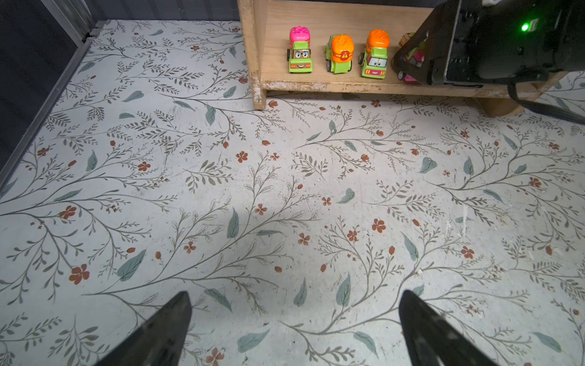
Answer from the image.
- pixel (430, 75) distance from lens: 0.222 m
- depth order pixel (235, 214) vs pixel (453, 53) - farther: pixel (235, 214)
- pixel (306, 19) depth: 0.337 m
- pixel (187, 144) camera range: 0.299 m
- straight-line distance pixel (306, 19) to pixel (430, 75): 0.218 m
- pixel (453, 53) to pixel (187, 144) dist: 0.319 m
